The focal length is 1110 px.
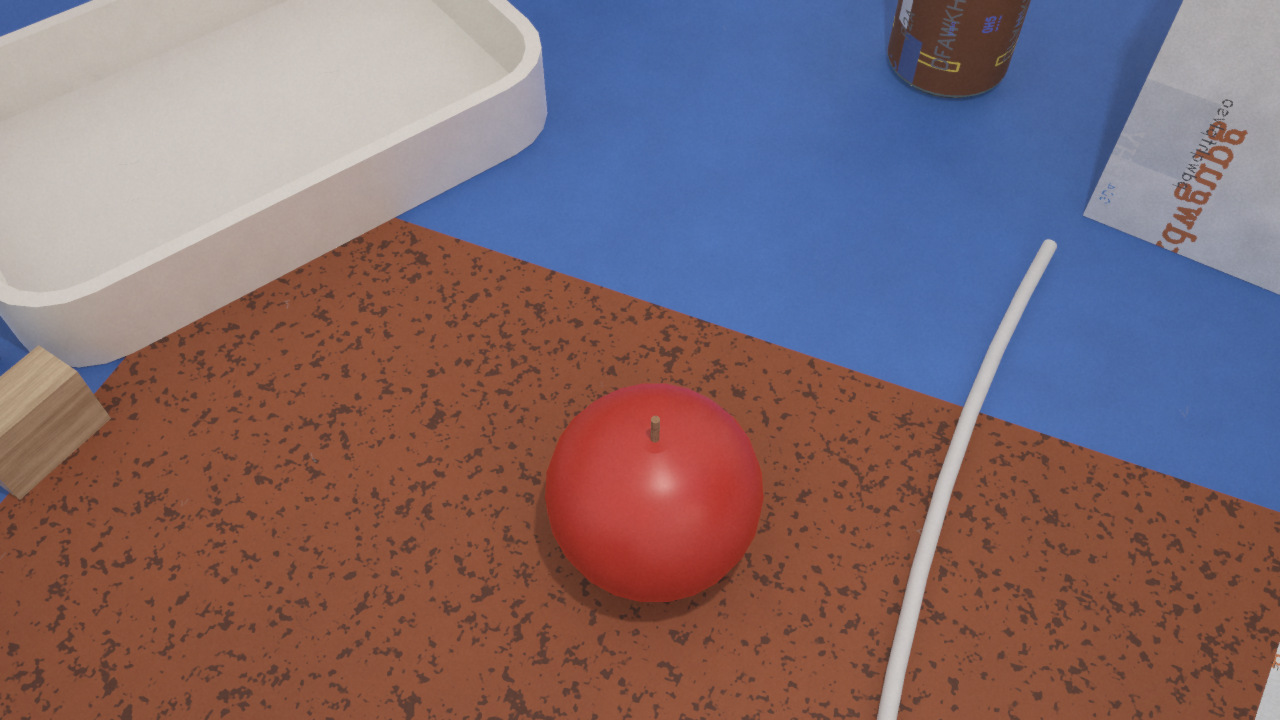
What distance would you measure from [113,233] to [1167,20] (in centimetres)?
47.2

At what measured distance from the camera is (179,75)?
0.490 meters

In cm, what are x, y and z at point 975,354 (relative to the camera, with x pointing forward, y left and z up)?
(40.7, -12.3, 0.2)

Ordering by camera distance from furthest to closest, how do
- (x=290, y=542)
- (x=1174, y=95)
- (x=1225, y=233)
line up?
1. (x=1225, y=233)
2. (x=1174, y=95)
3. (x=290, y=542)

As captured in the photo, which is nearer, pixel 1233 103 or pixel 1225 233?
pixel 1233 103

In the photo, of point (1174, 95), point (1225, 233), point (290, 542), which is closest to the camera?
point (290, 542)

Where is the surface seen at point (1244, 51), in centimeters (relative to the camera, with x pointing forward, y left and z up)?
(36.4, -19.7, 10.1)

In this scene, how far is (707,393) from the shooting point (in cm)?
39.6

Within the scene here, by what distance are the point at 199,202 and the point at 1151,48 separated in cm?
42.1

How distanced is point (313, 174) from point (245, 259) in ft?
0.132

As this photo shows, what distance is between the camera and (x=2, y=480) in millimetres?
361

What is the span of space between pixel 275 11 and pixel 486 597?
31.3 cm

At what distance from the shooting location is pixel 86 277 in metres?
0.423

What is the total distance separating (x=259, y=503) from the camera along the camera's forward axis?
0.370 m

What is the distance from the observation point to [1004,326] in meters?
0.406

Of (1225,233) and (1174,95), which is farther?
(1225,233)

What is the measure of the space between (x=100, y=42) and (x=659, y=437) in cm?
32.9

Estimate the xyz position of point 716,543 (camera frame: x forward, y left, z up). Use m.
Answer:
(0.313, -0.021, -0.052)

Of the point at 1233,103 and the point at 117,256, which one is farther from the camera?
the point at 117,256

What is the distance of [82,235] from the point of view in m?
0.436

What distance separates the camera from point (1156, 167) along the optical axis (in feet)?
1.352

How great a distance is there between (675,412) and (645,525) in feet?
0.113

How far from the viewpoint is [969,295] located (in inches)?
16.65
